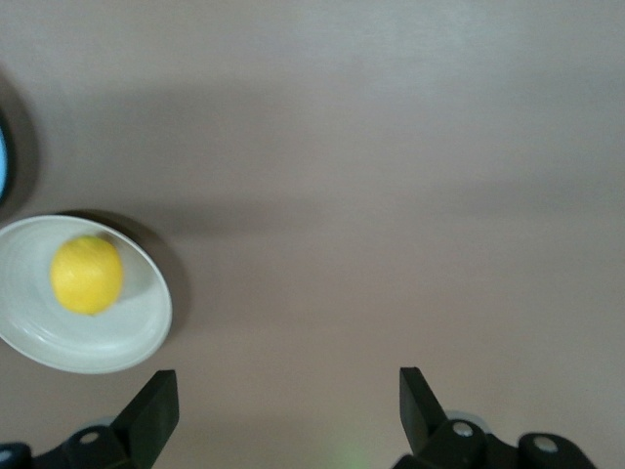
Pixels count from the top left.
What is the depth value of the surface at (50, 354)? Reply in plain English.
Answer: The range from the camera to the surface at (50, 354) is 44.7 cm.
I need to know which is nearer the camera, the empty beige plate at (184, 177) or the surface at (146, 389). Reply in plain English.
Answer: I don't see an empty beige plate.
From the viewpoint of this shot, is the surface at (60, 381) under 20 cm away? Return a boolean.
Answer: False
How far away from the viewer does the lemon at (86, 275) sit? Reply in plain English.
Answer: From the lens, the lemon at (86, 275) is about 36.7 cm away.
